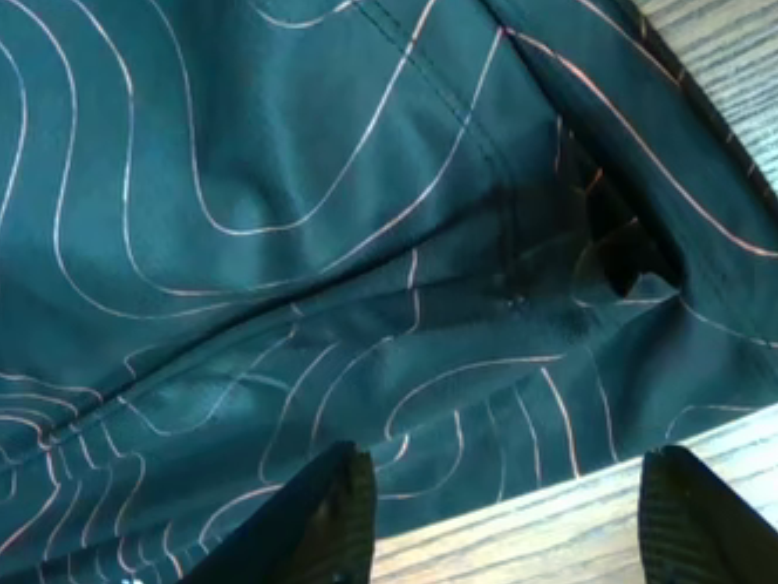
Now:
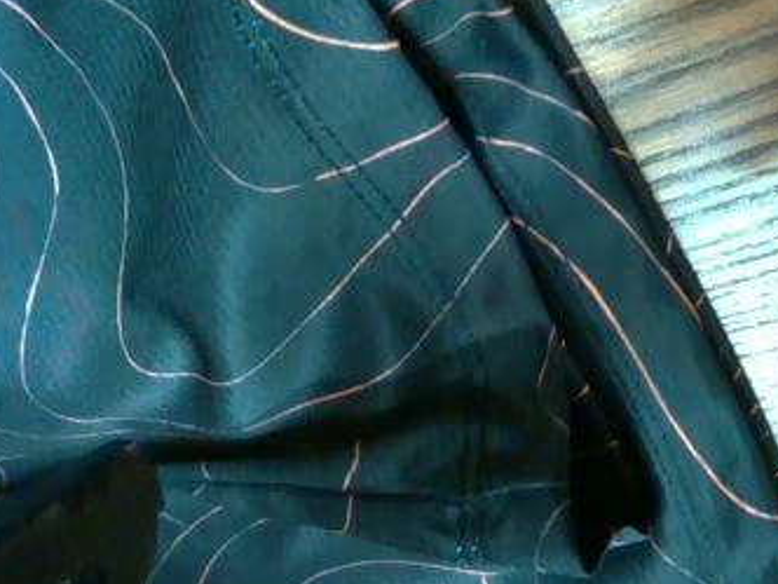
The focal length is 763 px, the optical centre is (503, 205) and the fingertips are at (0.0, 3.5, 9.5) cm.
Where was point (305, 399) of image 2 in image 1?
[368, 234]
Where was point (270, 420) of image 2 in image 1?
[342, 259]
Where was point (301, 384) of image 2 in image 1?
[362, 219]
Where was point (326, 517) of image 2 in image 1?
[401, 320]
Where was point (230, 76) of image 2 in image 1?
out of view
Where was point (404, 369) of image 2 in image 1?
[442, 184]
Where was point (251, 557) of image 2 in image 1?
[352, 398]
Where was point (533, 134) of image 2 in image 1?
out of view
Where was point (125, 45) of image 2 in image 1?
out of view
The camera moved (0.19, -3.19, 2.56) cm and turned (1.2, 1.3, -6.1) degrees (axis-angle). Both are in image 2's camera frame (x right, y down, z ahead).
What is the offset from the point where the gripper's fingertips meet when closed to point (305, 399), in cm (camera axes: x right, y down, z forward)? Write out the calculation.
Match in image 1: (368, 234)
Lens distortion: small
Corrected for the turn = (368, 234) rotated by (-1.2, -1.3, 6.1) degrees = (347, 235)
Disparity in y = 235 - 399 = -164 px
Pixels from centre = 235 - 205 = 30 px
Depth = (focal length · move down - pixels from centre · move ahead) / disparity = (763 · (-3.19) - 30 · 2.56) / (-164) = (-2433.97 - 76.8) / (-164) = -2510.77 / (-164) = 15.3 cm
Right of the camera = (x - centre x) · depth / focal length = (305 - 503) · 15.3 / 763 = -4.0 cm
Down from the camera = (y - centre y) · depth / focal length = (399 - 205) · 15.3 / 763 = 3.9 cm
From the fingertips = (right, down, depth) - fingertips = (-4.0, 3.9, 15.3) - (0.0, 3.5, 9.5) = (-4.0, 0.4, 5.8) cm
Would the fingertips close on that exact spot? no
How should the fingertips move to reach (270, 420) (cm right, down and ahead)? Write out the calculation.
Match in image 1: (342, 259)
Lens distortion: small
Corrected for the turn = (342, 259) rotated by (-1.2, -1.3, 6.1) degrees = (318, 257)
Disparity in y = 257 - 420 = -163 px
Pixels from centre = 257 - 205 = 52 px
Depth = (focal length · move down - pixels from centre · move ahead) / disparity = (763 · (-3.19) - 52 · 2.56) / (-163) = (-2433.97 - 133.12) / (-163) = -2567.09 / (-163) = 15.7 cm
Right of the camera = (x - centre x) · depth / focal length = (270 - 503) · 15.7 / 763 = -4.8 cm
Down from the camera = (y - centre y) · depth / focal length = (420 - 205) · 15.7 / 763 = 4.4 cm
From the fingertips = (right, down, depth) - fingertips = (-4.8, 4.4, 15.7) - (0.0, 3.5, 9.5) = (-4.8, 0.9, 6.2) cm
Would the fingertips close on that exact spot? no
